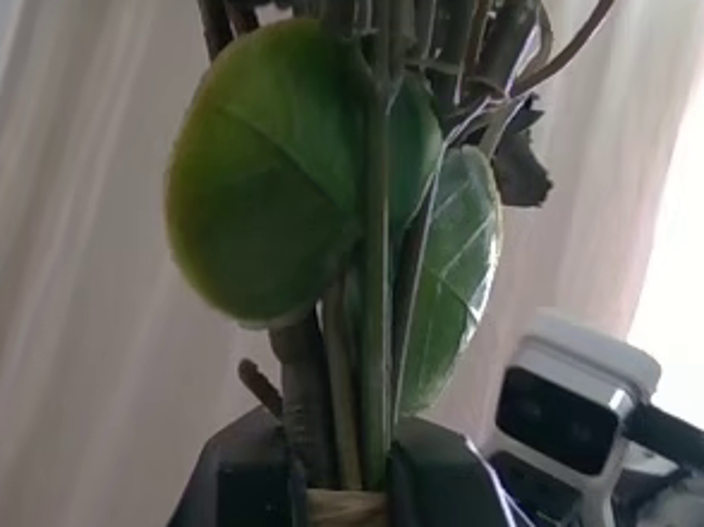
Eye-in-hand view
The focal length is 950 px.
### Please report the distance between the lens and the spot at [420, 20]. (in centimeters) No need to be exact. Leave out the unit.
10

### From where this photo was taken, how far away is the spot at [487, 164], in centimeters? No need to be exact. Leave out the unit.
11

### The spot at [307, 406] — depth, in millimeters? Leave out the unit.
87

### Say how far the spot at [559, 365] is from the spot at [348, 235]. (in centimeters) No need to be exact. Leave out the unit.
29

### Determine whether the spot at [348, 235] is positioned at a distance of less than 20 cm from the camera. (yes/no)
Yes

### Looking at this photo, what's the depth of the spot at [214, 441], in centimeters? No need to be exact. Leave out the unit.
9

